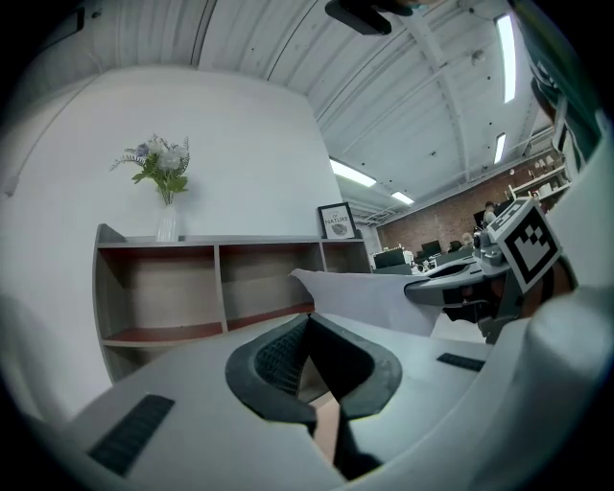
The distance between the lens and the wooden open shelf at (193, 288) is 353 mm.
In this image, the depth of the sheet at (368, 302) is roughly 197 mm.
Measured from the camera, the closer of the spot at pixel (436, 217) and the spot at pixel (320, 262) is the spot at pixel (320, 262).
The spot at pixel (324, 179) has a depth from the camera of 821 mm.
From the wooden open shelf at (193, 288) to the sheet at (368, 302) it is 455 mm.
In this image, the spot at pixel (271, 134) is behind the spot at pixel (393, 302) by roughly 517 mm.
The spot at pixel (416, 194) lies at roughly 3767 mm from the camera.
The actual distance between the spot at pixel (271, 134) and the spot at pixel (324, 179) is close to 406 mm.
